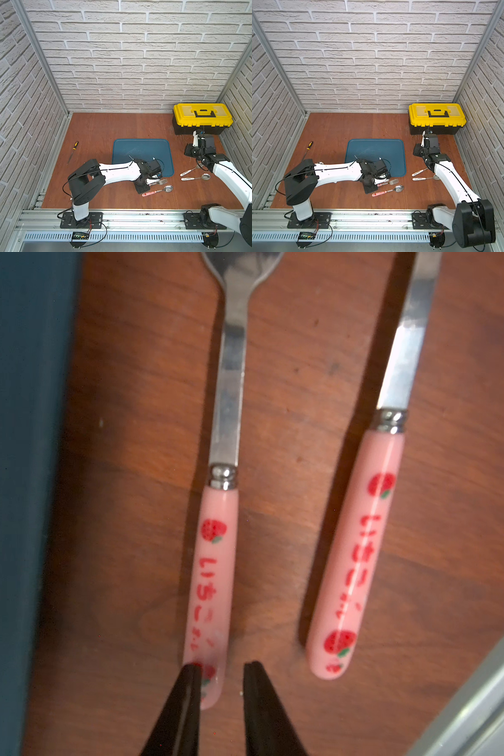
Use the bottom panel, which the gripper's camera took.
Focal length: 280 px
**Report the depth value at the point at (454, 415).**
approx. 8.7 centimeters

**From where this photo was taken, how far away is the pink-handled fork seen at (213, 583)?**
approx. 8.4 centimeters

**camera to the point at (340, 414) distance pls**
approx. 8.3 centimeters

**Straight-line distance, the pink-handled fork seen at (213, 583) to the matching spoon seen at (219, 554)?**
approx. 0.9 centimeters

